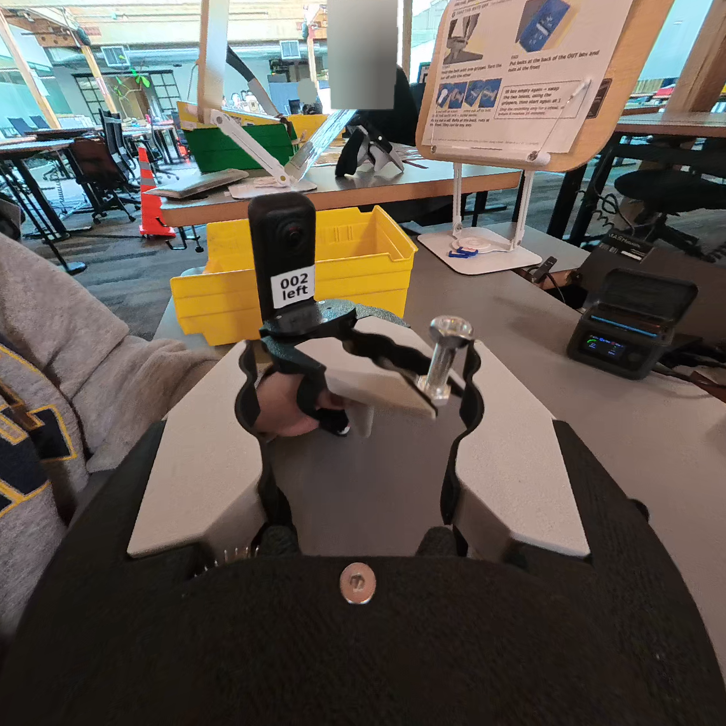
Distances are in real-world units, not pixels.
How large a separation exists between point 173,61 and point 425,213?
22.430 ft

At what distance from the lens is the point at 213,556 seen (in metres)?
0.06

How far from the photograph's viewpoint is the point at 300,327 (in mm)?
222

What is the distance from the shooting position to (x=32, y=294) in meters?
0.27

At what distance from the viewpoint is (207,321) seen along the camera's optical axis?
0.38 meters

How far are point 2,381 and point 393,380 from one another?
29.2cm

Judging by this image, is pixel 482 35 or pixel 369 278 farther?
pixel 482 35

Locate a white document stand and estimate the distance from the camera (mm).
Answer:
[480,251], 599 mm

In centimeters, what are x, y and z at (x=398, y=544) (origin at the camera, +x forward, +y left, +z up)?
(21.7, -2.5, -12.6)

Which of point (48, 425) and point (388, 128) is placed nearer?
point (48, 425)

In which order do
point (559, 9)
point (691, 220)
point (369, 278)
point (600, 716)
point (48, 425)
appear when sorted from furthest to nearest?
point (691, 220), point (559, 9), point (369, 278), point (48, 425), point (600, 716)

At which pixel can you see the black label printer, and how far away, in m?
(630, 328), 0.312 m

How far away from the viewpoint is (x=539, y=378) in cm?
33.8

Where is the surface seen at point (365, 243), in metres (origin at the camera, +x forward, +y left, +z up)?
(0.549, -0.003, 0.210)

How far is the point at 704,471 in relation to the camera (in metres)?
0.25

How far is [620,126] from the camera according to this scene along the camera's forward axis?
1504 mm

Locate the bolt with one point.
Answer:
[444,358]

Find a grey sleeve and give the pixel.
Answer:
[89, 348]

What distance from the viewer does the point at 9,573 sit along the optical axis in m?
0.19

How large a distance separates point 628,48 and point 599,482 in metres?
0.56

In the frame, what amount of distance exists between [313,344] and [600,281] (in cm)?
52.5

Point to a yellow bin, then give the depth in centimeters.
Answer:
(351, 275), 37.7 centimeters
